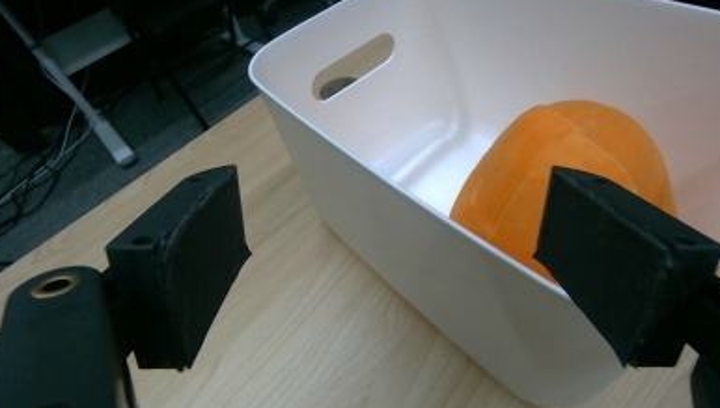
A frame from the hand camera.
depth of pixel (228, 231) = 9.4 cm.
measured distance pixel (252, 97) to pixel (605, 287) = 163.8 cm.
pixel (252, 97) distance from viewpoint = 158.9 cm.
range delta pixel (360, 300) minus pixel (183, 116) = -135.5 cm.
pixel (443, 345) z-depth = 26.1 cm.
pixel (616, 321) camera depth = 7.7 cm.
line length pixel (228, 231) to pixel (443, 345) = 20.6 cm.
